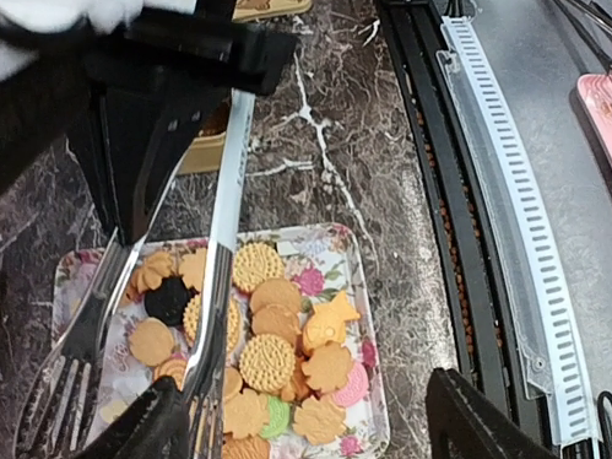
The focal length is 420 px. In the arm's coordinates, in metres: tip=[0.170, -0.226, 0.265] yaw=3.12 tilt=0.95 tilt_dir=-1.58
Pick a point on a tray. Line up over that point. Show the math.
Tray: pixel (321, 255)
Spot straight below the gripper: (315, 395)
Offset right in the image ≈ 0.009 m
Offset up in the image ≈ 0.125 m
Image right, in the arm's axes = (cos(yaw), sin(yaw)) = (cos(3.12), sin(3.12)) = (-1.000, 0.022)
Image up, in the arm's axes = (-sin(yaw), cos(yaw)) = (-0.022, -1.000)
Move = offset right × image right + offset up × image up = 0.009 × (-1.000, 0.022) + 0.125 × (-0.022, -1.000) = (-0.012, -0.125) m
New position = tip + move = (0.170, -0.226) + (-0.012, -0.125) = (0.158, -0.351) m
Distance to move = √((-0.012)² + (-0.125)²) = 0.126 m
Already lined up (within 0.02 m)? 0.126 ≥ 0.02, so no
